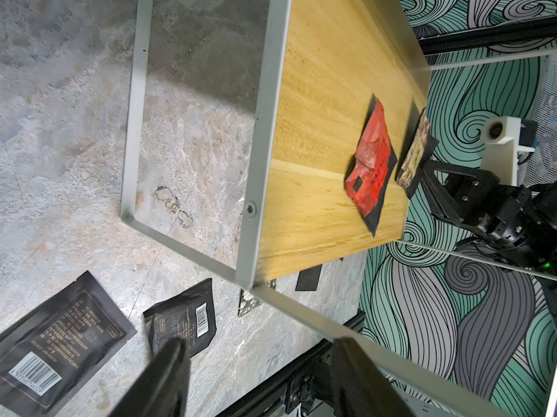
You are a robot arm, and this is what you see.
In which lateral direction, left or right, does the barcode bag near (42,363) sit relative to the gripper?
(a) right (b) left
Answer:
b
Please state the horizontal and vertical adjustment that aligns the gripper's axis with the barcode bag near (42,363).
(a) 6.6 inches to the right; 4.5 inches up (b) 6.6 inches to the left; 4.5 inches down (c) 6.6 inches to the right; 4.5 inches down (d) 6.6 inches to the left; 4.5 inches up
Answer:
b
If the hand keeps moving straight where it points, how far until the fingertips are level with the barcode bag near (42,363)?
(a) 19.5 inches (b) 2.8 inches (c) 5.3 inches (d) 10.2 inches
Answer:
b
